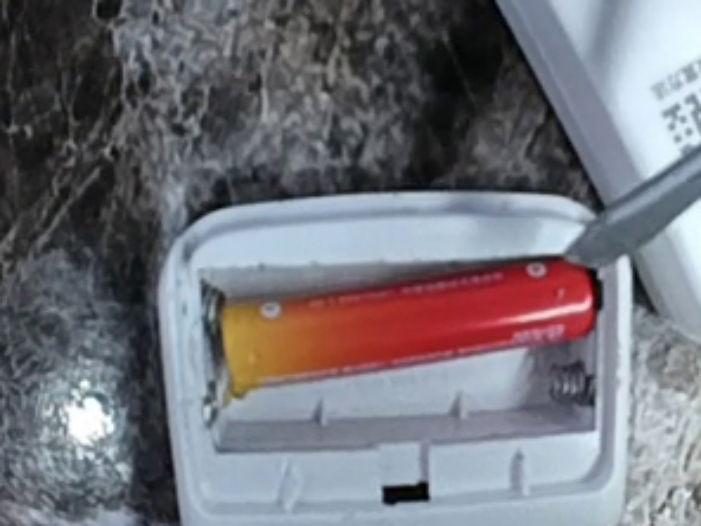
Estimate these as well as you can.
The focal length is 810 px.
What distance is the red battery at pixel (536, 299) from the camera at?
Looks like 8.9 cm.

